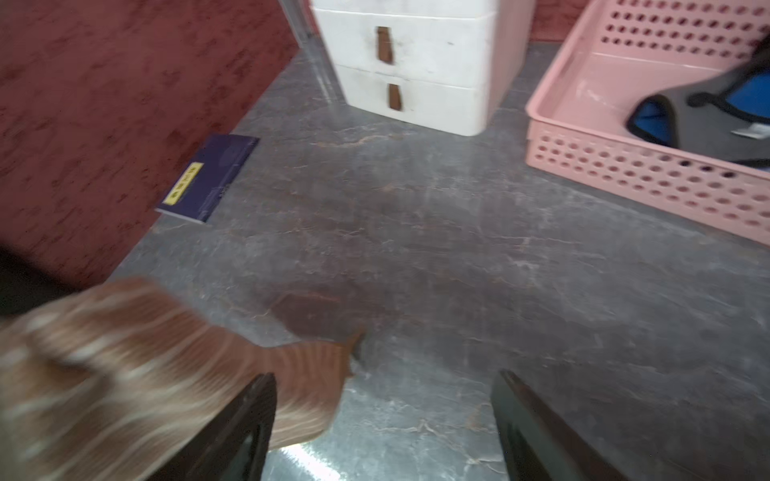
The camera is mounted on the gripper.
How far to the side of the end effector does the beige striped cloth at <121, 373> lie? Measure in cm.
My estimate is 10.1 centimeters left.
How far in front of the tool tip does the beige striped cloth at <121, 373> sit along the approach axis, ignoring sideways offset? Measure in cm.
0.8 centimeters ahead.
